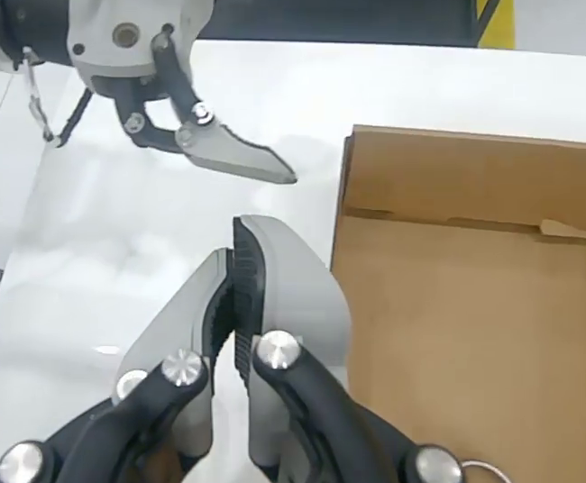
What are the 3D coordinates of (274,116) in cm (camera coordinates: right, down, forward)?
(-1.0, -10.5, 36.4)

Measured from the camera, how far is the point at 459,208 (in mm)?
310

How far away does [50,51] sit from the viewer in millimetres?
186

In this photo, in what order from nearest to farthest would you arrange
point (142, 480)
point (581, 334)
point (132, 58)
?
point (142, 480) → point (132, 58) → point (581, 334)

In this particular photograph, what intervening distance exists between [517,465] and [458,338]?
3.21 inches

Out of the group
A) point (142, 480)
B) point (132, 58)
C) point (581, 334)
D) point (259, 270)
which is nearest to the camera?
point (142, 480)

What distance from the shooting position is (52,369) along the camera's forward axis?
0.297 m

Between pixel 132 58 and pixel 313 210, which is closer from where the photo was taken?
pixel 132 58

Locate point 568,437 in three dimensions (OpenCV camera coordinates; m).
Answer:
(0.170, 0.120, 0.284)

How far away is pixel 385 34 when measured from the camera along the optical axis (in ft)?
3.781

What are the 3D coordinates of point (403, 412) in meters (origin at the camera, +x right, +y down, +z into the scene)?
(0.074, 0.110, 0.290)

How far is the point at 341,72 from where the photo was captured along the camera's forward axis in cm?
37.6

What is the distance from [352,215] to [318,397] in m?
0.258

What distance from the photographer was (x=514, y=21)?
1247 mm

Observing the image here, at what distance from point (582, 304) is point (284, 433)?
0.292m

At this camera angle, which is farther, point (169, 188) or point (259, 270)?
point (169, 188)

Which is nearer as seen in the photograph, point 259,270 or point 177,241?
point 259,270

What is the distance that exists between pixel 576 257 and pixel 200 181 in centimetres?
26.9

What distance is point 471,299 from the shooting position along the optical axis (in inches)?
12.26

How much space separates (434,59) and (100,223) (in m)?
0.305

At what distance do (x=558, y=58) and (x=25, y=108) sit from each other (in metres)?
1.352

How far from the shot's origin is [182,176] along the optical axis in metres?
0.346

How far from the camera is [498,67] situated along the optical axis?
37.3cm
